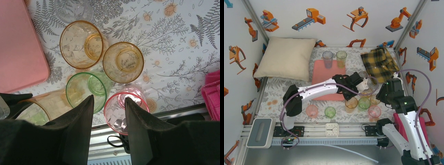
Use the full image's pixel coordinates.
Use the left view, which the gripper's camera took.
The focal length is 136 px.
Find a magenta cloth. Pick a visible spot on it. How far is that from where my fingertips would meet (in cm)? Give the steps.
Where the fingertips would meet: pixel (109, 99), depth ≈ 14.9 cm
Magenta cloth: pixel (213, 93), depth ≈ 23.7 cm
Ahead = object depth - fingertip depth = 23.7 - 14.9 = 8.8 cm
Right of the fingertips ≈ 18.3 cm
Down from the fingertips ≈ 0.0 cm
Distance = √(ahead² + right² + down²) = √(8.8² + 18.3² + 0.0²) = 20.3 cm
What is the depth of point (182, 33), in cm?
27.4
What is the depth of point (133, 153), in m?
0.090
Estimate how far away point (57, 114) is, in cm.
23.1
